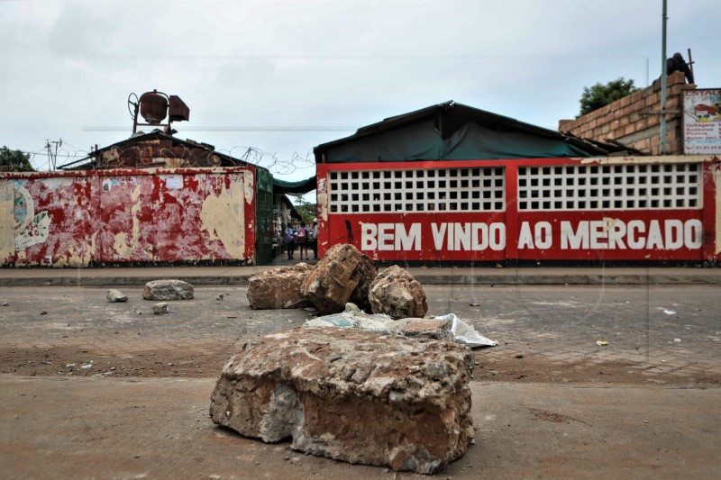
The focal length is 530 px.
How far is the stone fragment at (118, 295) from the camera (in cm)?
759.4
